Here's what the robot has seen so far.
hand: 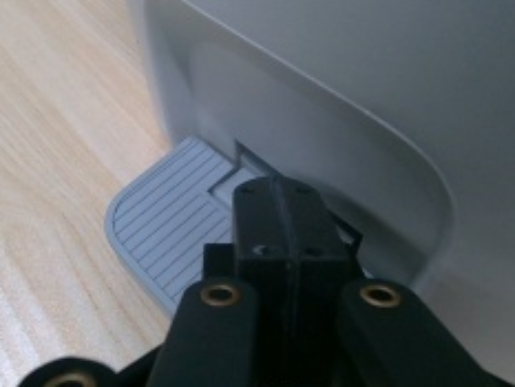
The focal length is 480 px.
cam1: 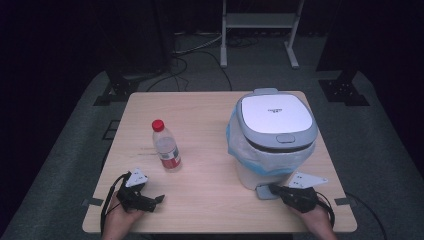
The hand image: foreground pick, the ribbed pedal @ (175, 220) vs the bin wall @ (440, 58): the bin wall
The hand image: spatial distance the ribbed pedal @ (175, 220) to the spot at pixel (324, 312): 47 mm
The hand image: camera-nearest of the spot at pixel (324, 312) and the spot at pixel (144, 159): the spot at pixel (324, 312)
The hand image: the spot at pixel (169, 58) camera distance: 111 mm
